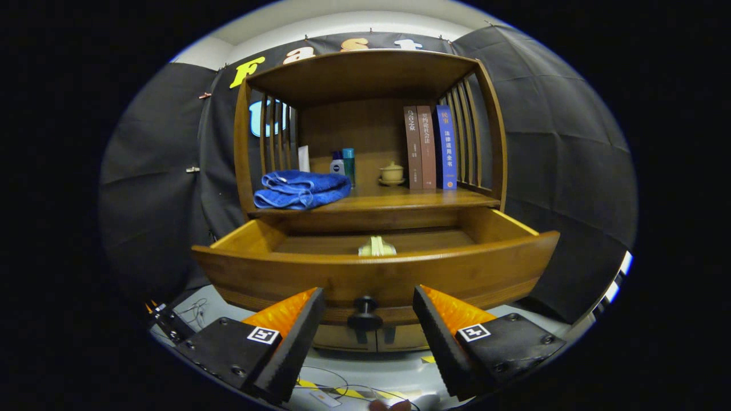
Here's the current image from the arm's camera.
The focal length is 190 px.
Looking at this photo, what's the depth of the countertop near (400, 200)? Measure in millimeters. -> 379 mm.
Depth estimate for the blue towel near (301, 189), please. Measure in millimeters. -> 354 mm.
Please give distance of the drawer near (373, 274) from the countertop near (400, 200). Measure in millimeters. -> 234 mm.
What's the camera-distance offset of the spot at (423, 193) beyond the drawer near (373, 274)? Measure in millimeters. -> 249 mm.
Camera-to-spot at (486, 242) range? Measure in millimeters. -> 319 mm.
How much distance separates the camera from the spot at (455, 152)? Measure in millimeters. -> 435 mm.
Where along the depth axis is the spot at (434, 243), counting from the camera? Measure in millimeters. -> 370 mm.
